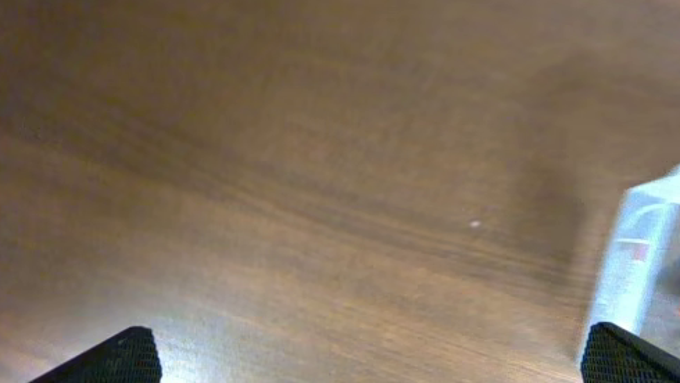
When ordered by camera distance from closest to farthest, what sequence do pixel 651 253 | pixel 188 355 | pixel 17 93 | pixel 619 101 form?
pixel 651 253
pixel 619 101
pixel 188 355
pixel 17 93

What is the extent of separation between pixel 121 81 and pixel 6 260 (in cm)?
21.6

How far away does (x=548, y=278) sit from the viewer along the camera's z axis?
0.369 m

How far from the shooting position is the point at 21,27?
49.4 cm

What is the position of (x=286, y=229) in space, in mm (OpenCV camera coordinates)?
(-48, 35, 420)

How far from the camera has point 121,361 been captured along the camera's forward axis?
0.086 meters

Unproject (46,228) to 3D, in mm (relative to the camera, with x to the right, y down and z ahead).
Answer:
(-292, 37, 472)

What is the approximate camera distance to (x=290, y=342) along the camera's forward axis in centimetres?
41.3

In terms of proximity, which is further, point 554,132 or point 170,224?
point 170,224

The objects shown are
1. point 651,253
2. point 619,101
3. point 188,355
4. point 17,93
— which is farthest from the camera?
point 17,93

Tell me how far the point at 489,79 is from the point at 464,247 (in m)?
0.150

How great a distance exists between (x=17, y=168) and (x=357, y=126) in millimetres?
354

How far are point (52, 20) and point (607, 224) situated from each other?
1.886 feet

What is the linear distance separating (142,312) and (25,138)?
0.220m

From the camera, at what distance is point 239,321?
1.392 ft

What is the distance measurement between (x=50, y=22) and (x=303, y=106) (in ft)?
0.947

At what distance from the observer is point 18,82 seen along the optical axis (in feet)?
1.608

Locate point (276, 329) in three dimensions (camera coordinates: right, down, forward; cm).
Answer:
(-5.6, 12.6, 41.6)

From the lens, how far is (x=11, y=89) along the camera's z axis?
0.491 metres

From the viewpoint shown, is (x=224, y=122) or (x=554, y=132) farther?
(x=224, y=122)

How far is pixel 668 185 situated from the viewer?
26.9 cm

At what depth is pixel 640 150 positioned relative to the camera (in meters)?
0.359

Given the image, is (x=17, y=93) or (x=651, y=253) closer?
(x=651, y=253)
